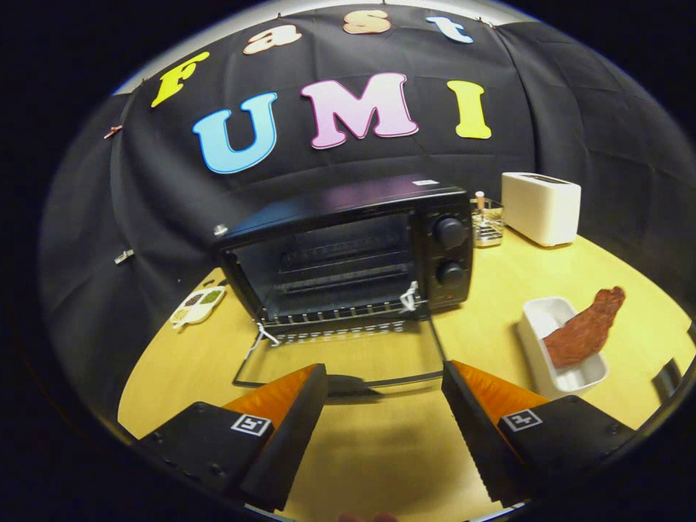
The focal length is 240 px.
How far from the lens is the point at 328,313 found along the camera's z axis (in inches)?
12.73

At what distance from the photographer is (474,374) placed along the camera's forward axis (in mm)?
103

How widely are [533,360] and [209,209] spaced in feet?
3.165

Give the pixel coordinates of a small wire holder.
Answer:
[487, 222]

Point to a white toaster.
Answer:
(541,206)

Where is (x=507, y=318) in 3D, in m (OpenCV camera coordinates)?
(0.219, 0.092, 0.268)

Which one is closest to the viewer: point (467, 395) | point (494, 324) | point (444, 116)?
point (467, 395)

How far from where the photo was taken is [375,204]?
0.256 metres

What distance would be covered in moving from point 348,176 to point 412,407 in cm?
73.2

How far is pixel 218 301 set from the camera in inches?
20.28

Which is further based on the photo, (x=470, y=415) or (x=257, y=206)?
(x=257, y=206)

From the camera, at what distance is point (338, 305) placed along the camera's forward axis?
346 mm

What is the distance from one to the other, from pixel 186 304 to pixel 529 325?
739 millimetres

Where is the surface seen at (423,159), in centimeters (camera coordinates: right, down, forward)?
(24.5, -40.0, 71.2)

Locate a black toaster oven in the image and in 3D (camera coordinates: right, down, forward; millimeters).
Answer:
[359, 247], at (23, -30, 457)

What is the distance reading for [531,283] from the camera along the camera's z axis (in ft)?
1.028

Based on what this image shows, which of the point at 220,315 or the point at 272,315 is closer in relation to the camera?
the point at 272,315

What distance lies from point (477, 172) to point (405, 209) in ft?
2.302

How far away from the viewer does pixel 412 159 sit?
2.335 feet

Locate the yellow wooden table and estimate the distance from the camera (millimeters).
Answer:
[490, 289], 338 millimeters

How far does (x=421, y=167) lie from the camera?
0.724 meters

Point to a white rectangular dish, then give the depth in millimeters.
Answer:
[548,319], 222 millimeters
